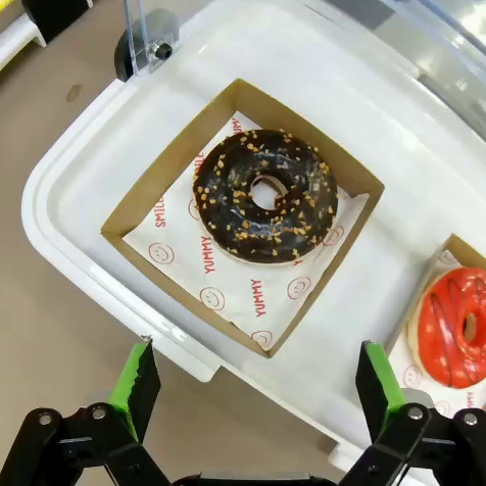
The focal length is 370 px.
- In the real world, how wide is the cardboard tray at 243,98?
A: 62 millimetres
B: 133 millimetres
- B
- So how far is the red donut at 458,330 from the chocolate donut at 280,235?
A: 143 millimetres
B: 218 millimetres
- A
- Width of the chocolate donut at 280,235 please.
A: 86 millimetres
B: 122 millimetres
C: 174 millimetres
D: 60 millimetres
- A
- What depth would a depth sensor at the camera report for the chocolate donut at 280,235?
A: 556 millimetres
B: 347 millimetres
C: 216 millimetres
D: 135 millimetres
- C
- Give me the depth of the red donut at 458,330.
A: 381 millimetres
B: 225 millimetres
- B
